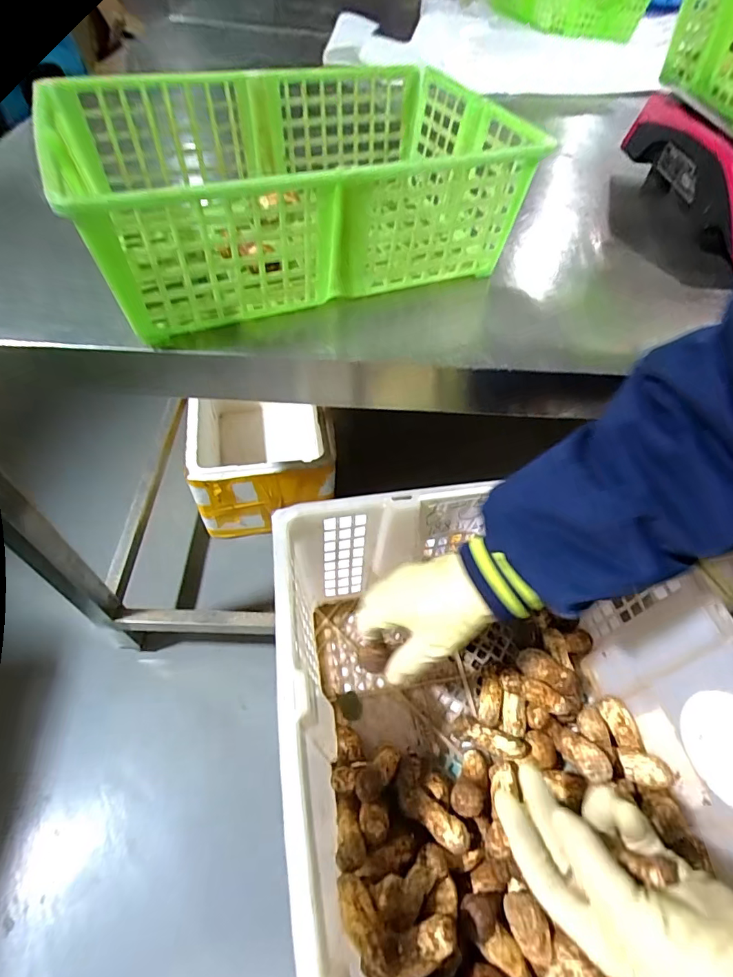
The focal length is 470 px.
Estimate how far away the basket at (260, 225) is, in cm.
39.4
